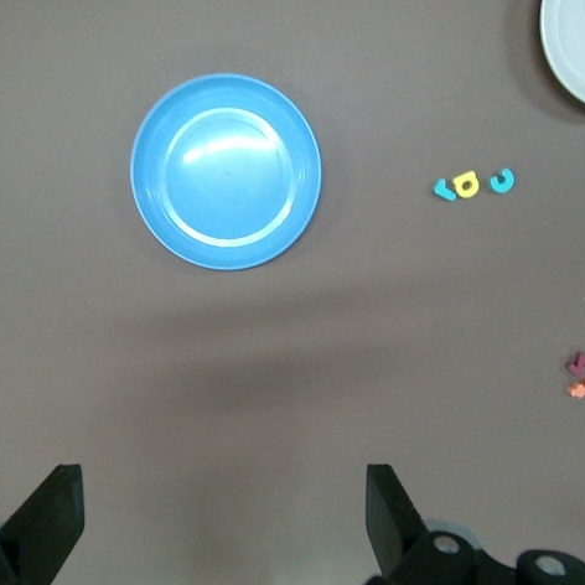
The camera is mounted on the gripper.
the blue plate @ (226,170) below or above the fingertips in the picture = above
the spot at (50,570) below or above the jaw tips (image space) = below
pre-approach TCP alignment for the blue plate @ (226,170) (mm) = 23 left, 162 up
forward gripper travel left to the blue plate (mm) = 366
